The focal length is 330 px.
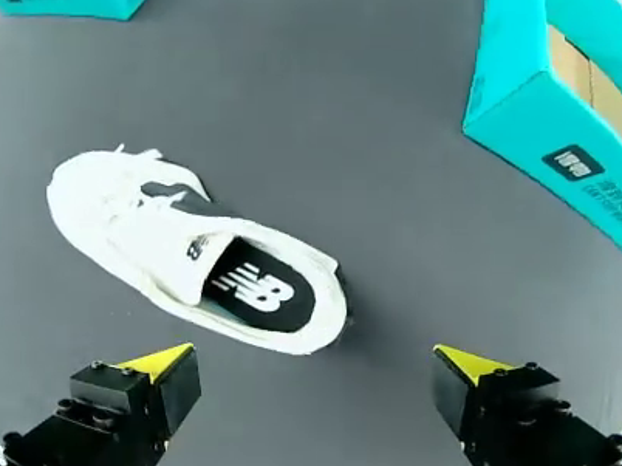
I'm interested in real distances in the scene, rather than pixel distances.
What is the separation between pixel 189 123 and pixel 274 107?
0.085m

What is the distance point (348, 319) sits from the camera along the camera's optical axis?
0.287 meters

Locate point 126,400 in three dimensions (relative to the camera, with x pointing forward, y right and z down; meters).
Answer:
(0.065, -0.047, 0.042)

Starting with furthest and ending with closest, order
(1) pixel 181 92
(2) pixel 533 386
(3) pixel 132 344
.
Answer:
1. (1) pixel 181 92
2. (3) pixel 132 344
3. (2) pixel 533 386

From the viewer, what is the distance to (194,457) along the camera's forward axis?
26.8 cm

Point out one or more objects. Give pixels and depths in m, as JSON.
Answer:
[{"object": "shoe", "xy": [184, 254], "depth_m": 0.192}]

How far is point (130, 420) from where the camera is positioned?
0.064 m

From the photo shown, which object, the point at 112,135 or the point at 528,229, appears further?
the point at 528,229

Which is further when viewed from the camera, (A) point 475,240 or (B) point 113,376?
(A) point 475,240

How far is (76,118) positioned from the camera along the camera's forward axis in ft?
0.929

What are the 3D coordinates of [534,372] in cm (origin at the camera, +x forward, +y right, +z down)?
(6.6, 6.0, 3.8)

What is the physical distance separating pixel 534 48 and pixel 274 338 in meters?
0.294

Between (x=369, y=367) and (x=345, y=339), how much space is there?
3.7 centimetres

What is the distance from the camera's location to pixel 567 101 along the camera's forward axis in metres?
0.183

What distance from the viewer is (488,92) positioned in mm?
265

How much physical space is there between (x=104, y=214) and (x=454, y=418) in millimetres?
248

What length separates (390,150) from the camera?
303mm

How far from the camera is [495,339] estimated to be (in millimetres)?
299
